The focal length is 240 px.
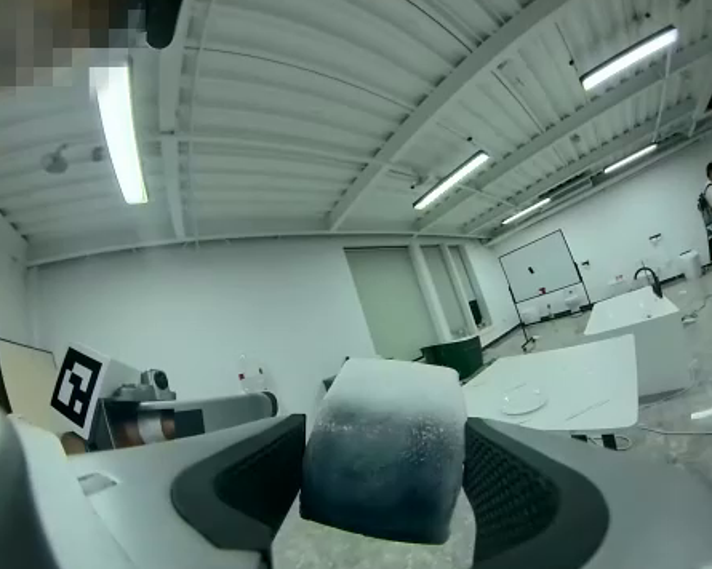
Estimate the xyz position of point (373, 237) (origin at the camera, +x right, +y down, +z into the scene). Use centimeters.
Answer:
(30.4, -84.5, 428.3)

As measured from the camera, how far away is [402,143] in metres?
2.157

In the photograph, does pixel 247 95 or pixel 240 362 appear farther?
pixel 240 362

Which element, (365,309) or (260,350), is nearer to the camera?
(260,350)

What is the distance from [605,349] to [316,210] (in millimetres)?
3332

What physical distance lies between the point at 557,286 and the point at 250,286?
15.009 ft

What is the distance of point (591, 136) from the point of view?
249.8 centimetres

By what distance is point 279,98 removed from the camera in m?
1.601

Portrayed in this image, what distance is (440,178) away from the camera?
2.980 metres

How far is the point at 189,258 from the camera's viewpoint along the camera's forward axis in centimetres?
267.6

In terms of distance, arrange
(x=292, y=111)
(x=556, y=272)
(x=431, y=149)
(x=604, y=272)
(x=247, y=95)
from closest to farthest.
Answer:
(x=247, y=95)
(x=292, y=111)
(x=431, y=149)
(x=556, y=272)
(x=604, y=272)

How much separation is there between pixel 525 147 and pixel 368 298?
3284mm

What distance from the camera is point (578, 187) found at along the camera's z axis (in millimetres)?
3673

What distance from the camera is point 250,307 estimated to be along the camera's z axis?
2840 millimetres

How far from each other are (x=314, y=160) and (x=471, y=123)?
5.795ft

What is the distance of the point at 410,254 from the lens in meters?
4.713

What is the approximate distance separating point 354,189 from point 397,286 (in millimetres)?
1983

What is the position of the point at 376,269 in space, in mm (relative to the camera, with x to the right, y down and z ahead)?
(356, -267, 4185)

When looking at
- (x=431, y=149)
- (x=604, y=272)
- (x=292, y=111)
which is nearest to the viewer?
(x=292, y=111)

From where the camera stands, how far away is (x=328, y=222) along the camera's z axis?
3530mm

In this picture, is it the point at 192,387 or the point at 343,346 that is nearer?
the point at 192,387

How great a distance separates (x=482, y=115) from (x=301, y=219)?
259.2 cm

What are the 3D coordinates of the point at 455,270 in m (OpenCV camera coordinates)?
(2.142, -0.318, 4.972)
